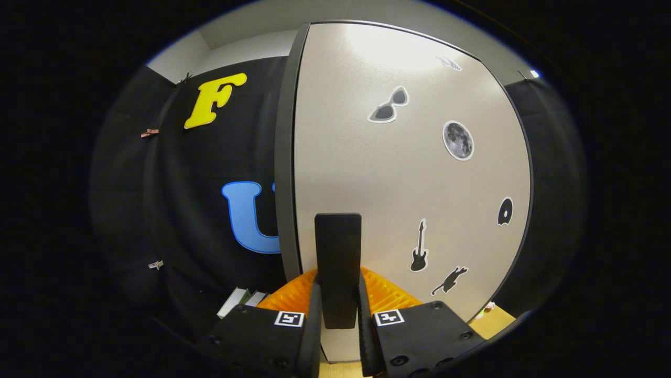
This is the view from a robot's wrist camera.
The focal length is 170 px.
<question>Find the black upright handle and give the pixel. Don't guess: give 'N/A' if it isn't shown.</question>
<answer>(338, 241)</answer>
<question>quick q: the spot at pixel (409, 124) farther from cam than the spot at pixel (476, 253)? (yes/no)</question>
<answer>no</answer>
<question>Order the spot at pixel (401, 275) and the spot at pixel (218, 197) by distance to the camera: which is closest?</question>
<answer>the spot at pixel (401, 275)</answer>
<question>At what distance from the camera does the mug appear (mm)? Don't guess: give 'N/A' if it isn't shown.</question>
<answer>N/A</answer>
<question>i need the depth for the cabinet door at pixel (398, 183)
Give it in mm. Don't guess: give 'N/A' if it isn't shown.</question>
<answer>142 millimetres</answer>
